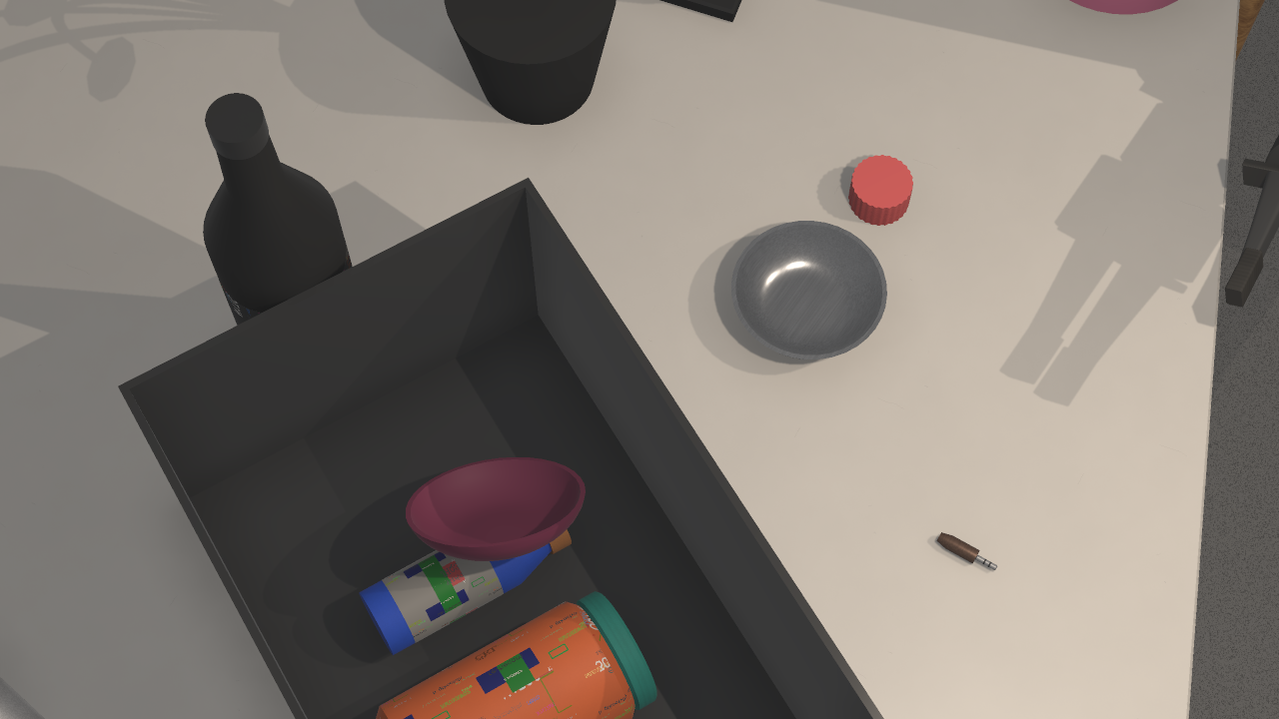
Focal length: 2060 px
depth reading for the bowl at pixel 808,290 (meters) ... 1.35
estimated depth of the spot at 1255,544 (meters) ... 2.14
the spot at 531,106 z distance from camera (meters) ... 1.37
